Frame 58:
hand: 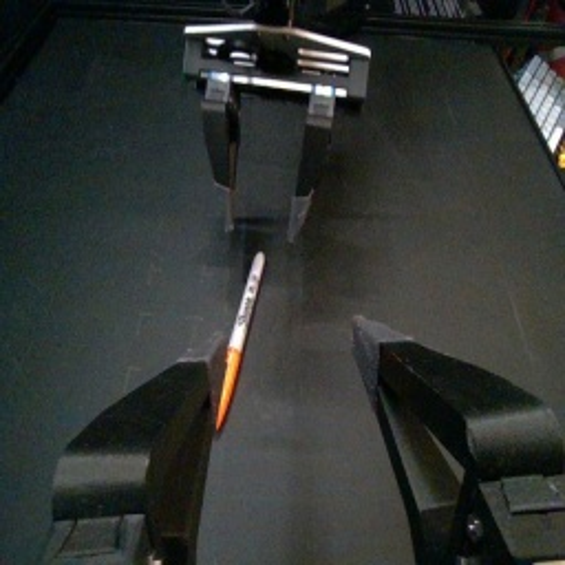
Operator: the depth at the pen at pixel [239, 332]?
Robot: roughly 30 centimetres
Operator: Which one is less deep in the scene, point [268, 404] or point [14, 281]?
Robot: point [268, 404]
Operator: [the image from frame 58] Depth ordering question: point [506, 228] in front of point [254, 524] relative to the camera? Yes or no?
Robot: no
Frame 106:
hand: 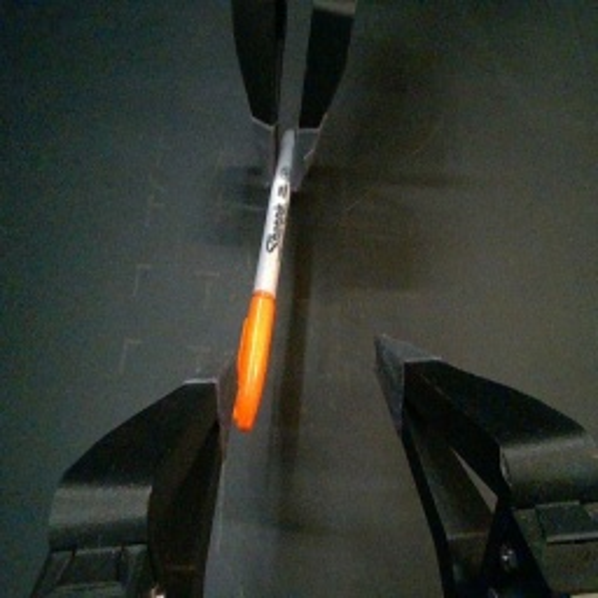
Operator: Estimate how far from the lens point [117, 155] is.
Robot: roughly 28 centimetres
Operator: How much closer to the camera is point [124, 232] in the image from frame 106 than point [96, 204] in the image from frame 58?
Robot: 11 centimetres
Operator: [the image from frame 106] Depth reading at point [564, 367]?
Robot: roughly 24 centimetres
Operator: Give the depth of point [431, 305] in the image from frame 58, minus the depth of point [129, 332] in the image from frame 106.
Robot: 8 centimetres
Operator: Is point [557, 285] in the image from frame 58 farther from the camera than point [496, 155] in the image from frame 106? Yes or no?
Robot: yes
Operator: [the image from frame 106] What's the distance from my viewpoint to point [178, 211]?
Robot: roughly 27 centimetres
